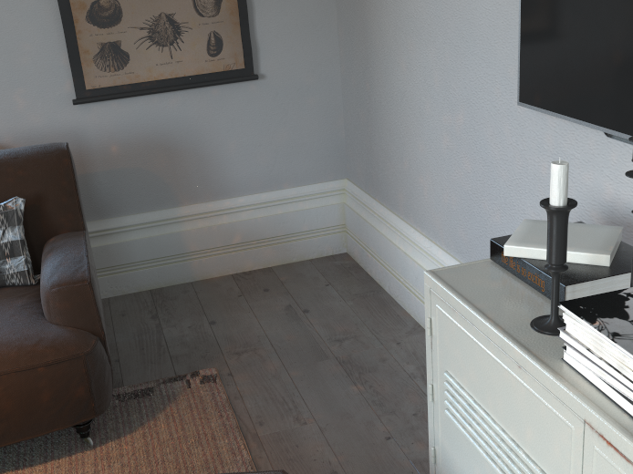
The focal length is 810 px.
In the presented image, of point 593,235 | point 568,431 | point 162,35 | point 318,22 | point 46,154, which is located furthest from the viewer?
point 318,22

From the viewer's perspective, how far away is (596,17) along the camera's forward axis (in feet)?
5.92

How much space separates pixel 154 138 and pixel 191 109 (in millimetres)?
203

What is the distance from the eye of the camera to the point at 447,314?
164cm

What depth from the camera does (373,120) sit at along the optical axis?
336cm

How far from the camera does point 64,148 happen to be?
2861mm

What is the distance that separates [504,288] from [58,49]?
7.71 ft

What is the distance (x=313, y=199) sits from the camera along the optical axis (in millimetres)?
3793

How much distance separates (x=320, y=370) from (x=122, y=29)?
1.60m

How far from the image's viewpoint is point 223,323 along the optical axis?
10.8 feet

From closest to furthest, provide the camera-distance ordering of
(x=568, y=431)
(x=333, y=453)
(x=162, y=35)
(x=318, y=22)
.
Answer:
1. (x=568, y=431)
2. (x=333, y=453)
3. (x=162, y=35)
4. (x=318, y=22)

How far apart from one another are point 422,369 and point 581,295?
1.37 metres

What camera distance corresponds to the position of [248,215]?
3715 mm

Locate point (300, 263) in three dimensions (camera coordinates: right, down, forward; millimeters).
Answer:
(-76, 127, 3815)

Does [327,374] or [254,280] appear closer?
[327,374]

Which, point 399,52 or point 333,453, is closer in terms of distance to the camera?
point 333,453

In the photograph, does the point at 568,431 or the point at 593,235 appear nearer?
the point at 568,431

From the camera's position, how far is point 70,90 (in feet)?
10.9

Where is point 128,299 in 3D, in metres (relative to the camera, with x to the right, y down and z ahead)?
(-0.84, 0.28, 3.58)

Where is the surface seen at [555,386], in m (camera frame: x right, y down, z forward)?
(0.37, 0.23, 1.27)

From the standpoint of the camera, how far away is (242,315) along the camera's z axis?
3331 millimetres

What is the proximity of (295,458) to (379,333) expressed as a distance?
823mm

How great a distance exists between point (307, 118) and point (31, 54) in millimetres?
1209
